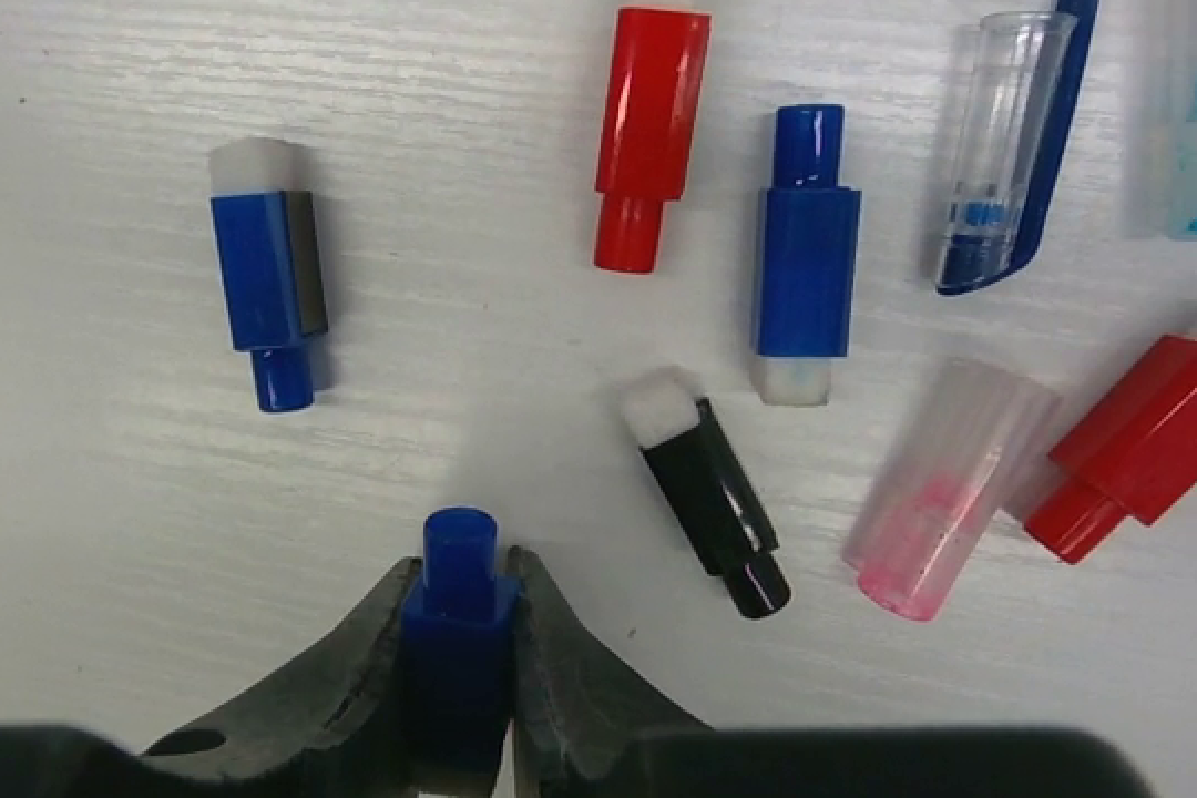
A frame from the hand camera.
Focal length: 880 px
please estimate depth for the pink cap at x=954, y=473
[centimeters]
12.7 centimeters
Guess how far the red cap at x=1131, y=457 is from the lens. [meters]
0.119 meters
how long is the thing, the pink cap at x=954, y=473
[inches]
1.5 inches
